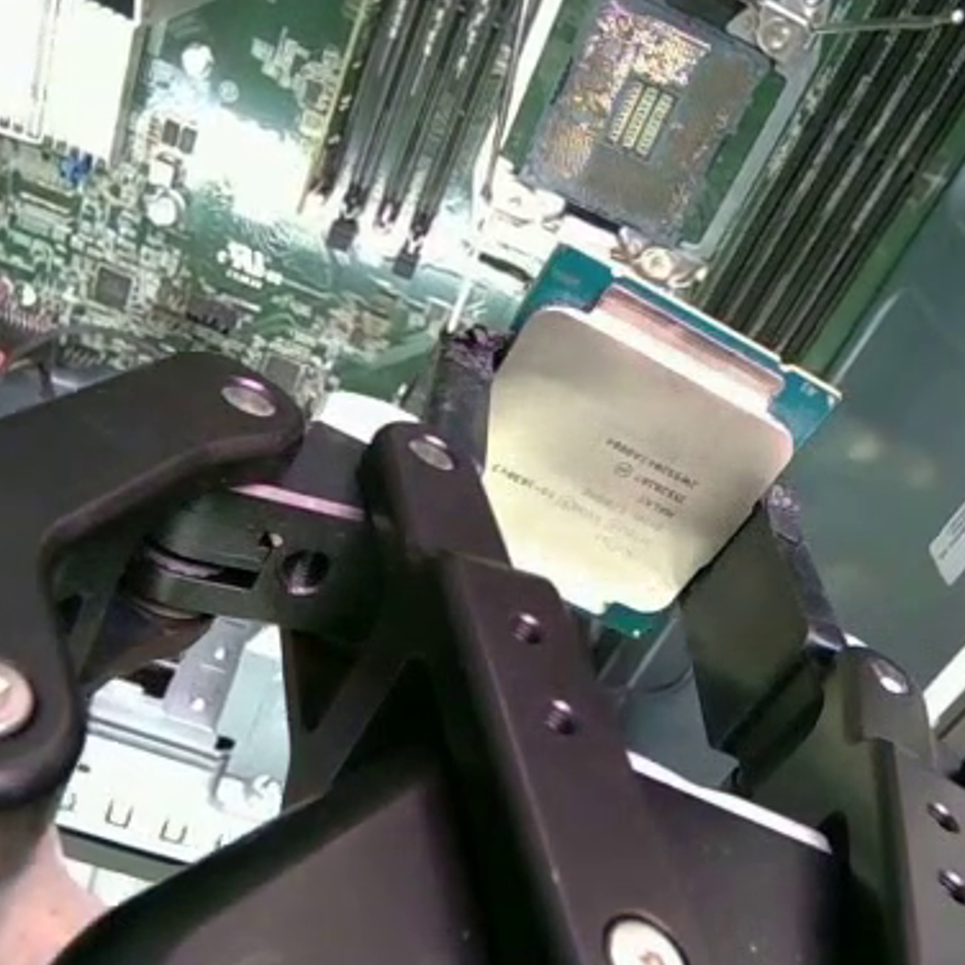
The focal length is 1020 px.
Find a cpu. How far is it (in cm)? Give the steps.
Location: (630, 470)
Opposite edges: (496, 375), (743, 518)
Span in pixels = √((743 - 496)² + (518 - 375)²) = 285 px
Physical span ≈ 4.2 cm
Distance = focal length × physical span / span in pixels = 1020 × 4.2 / 285 = 15.0 cm
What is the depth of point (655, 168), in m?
0.294
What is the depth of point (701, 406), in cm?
14.4
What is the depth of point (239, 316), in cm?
32.8
